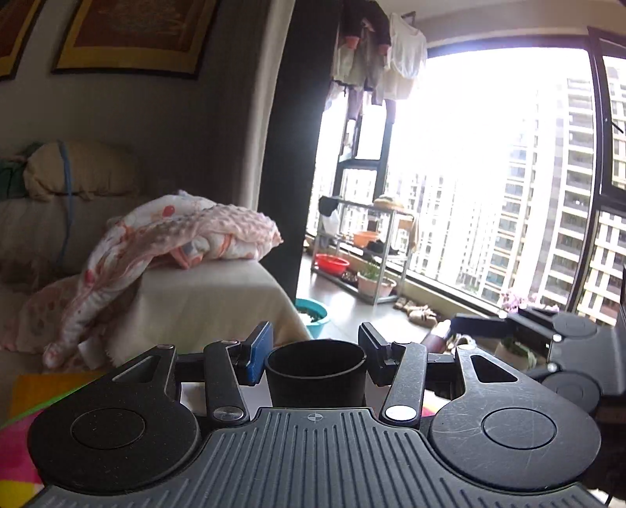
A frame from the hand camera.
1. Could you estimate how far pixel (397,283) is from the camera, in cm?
About 245.6 centimeters.
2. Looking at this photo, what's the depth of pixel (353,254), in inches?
About 116.2 inches.
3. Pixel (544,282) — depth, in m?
About 1.624 meters.
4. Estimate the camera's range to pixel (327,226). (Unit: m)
About 2.908 meters.
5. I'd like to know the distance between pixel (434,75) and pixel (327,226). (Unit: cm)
About 183.8 centimeters.
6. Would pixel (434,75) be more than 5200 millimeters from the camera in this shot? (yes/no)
No.
